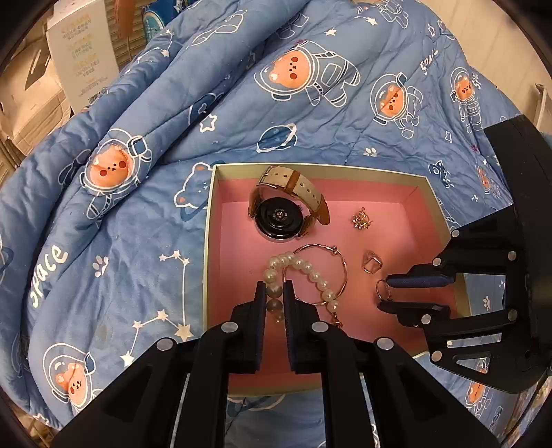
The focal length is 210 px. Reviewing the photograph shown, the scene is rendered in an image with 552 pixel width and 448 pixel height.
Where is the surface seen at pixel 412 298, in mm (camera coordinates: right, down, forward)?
(127, 62, 161)

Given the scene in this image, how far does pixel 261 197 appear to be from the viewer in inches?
7.11

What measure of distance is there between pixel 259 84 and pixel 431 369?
12.87 inches

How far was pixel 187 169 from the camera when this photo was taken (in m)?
0.19

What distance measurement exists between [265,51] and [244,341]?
12.30 inches

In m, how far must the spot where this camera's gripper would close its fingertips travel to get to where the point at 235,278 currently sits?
0.04

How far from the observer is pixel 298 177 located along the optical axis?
13.2 centimetres

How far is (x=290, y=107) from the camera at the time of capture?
7.70 inches

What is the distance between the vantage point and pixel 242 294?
0.15 metres

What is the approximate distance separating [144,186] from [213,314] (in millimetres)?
143

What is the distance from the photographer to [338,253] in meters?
0.17

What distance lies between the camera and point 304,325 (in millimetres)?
81

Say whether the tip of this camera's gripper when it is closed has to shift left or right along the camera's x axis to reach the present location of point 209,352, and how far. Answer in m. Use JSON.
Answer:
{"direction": "left", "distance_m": 0.022}

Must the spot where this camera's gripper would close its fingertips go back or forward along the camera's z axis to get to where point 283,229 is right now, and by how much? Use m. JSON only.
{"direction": "forward", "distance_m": 0.040}

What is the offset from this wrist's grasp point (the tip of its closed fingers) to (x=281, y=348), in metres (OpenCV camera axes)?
(0.004, 0.049, 0.004)

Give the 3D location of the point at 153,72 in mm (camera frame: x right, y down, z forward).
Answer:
(-142, -186, 163)

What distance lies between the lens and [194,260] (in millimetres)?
154

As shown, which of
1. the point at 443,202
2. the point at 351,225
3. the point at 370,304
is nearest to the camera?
the point at 370,304

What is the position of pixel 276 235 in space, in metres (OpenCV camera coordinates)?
(0.001, 0.003, 0.169)

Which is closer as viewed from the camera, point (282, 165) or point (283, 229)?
point (282, 165)

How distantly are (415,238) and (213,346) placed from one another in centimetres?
21.2

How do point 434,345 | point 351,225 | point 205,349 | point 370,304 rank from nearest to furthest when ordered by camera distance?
1. point 205,349
2. point 434,345
3. point 370,304
4. point 351,225

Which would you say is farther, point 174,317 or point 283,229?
point 283,229

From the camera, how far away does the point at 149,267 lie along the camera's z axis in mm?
144

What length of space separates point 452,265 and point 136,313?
235mm

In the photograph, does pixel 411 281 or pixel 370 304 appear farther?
pixel 370 304

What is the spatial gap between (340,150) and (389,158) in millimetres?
74
